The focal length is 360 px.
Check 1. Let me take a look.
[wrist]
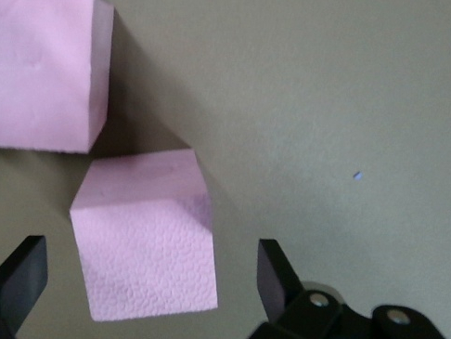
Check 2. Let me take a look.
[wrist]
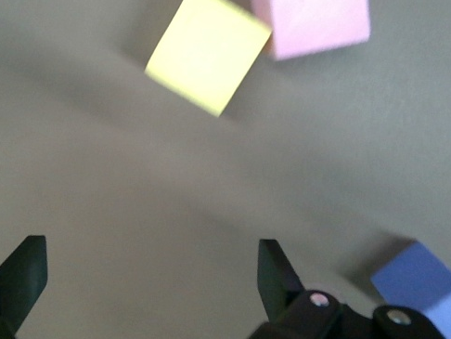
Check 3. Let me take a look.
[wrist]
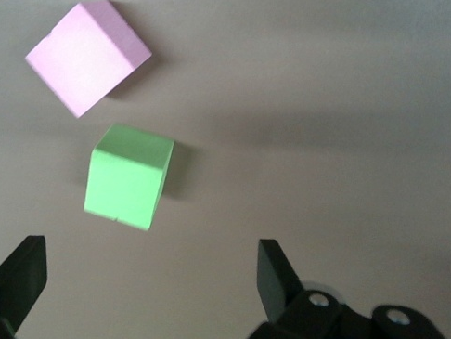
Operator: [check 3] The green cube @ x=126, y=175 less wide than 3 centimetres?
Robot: Nope
